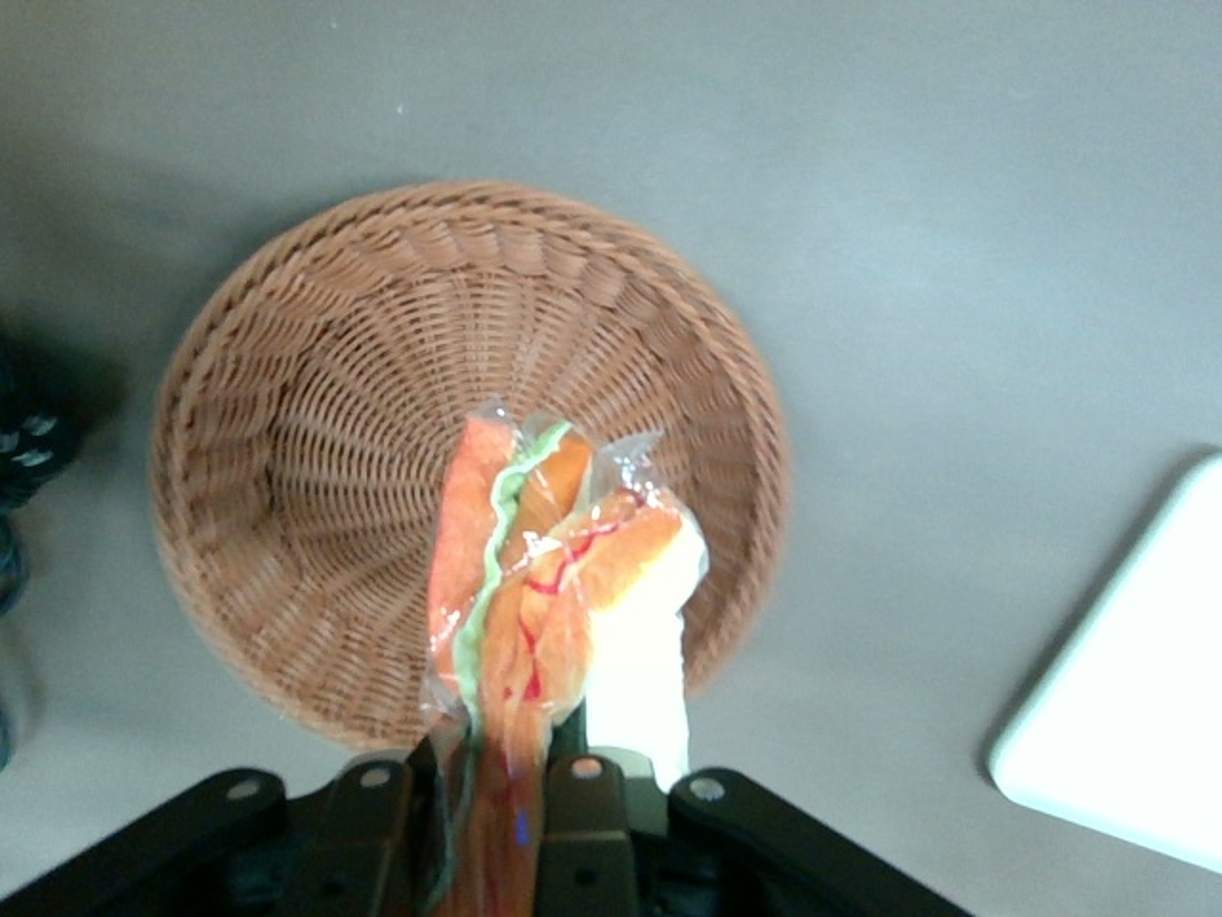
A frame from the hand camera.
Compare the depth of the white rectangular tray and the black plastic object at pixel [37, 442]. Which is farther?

The white rectangular tray.

